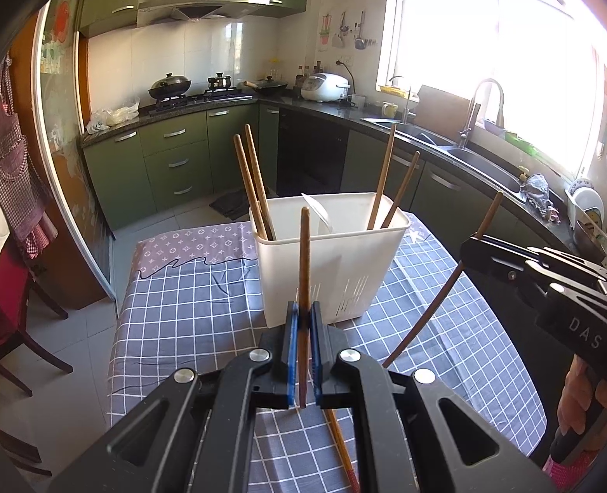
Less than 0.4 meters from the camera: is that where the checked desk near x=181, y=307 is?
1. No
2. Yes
2

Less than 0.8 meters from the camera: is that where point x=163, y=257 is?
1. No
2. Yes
2

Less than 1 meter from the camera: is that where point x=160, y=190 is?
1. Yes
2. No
2

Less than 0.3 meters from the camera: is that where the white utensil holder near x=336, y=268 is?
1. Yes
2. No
1

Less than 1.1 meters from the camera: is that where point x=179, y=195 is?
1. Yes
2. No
2

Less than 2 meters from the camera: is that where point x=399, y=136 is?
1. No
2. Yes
2

